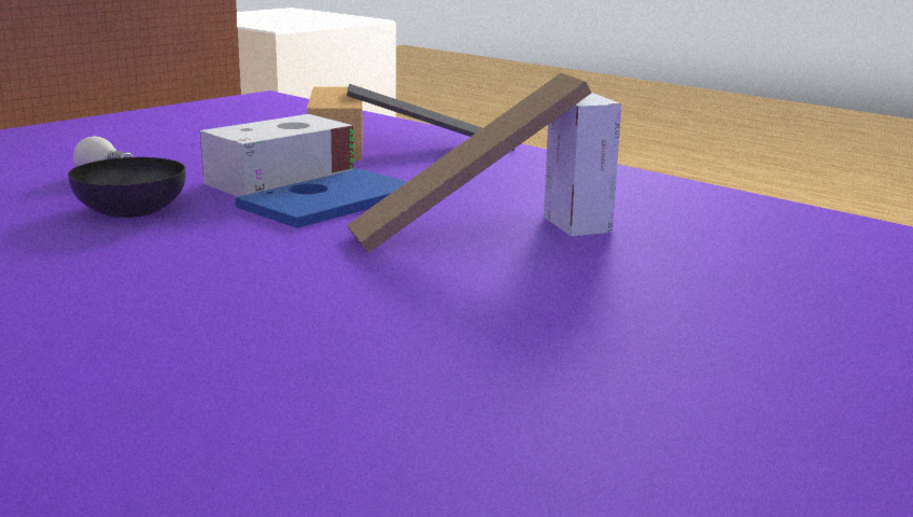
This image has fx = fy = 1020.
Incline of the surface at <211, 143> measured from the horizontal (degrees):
90
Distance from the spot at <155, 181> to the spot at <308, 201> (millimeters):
113
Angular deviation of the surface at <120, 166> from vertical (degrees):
7
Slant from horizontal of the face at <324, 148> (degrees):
90
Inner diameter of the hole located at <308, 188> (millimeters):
32
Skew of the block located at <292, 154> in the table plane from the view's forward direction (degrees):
46
